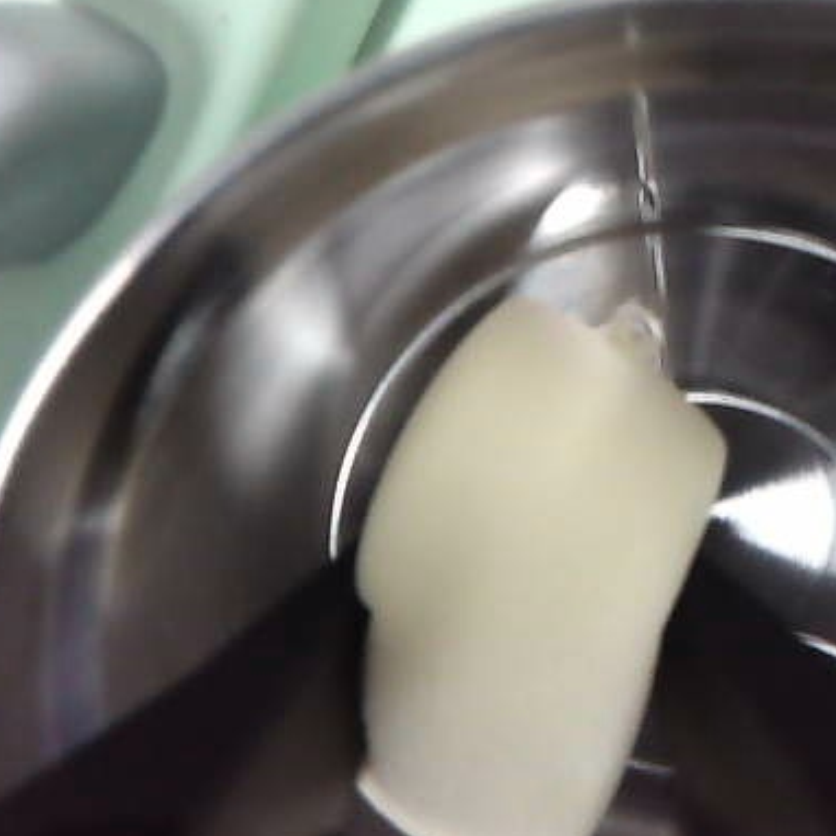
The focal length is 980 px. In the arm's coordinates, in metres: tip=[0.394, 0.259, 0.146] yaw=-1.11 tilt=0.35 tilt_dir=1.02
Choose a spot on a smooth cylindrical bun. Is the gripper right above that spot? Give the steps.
Smooth cylindrical bun: pixel (526, 598)
Going straight down, the gripper lands at: (520, 557)
Offset right in the picture ≈ 0.006 m
Offset up in the picture ≈ 0.006 m (measured in the arm's xy plane; from this camera angle, the point appears below the landing spot)
Picture right, in the arm's axes = (cos(yaw), sin(yaw)) = (cos(-1.11), sin(-1.11)) = (0.445, -0.896)
Picture up, in the arm's axes = (-sin(yaw), cos(yaw)) = (0.896, 0.445)
Move = offset right * picture right + offset up * picture up = 0.006 * (0.445, -0.896) + 0.006 * (0.896, 0.445) = (0.008, -0.003) m
Goal = tip + move = (0.394, 0.259) + (0.008, -0.003) = (0.402, 0.256) m
Distance to move = sqrt(0.008^2 + (-0.003)^2) = 0.009 m
Lined up (within 0.02 m)? 0.009 < 0.02, so yes
